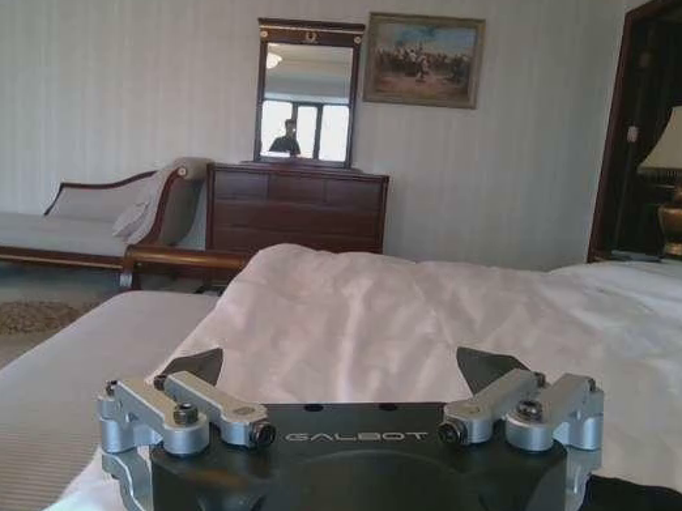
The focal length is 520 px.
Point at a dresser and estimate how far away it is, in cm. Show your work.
Location: (263, 207)
Opposite edges: (208, 207), (384, 208)
Span in the image = sqrt((384 - 208)**2 + (208 - 207)**2) = 176 px
Physical span ~ 113.2 cm
Depth = focal length * physical span / span in the image = 520 * 113.2 / 176 = 334.5 cm
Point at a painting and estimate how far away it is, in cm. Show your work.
Location: (422, 58)
Opposite edges: (367, 56), (479, 64)
Span in the image = sqrt((479 - 367)**2 + (64 - 56)**2) = 112 px
Physical span ~ 78.7 cm
Depth = focal length * physical span / span in the image = 520 * 78.7 / 112 = 365.4 cm
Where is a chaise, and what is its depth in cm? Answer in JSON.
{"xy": [92, 221], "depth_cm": 358.4}
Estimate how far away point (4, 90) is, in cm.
372.0
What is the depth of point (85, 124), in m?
3.74
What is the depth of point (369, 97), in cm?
365.2
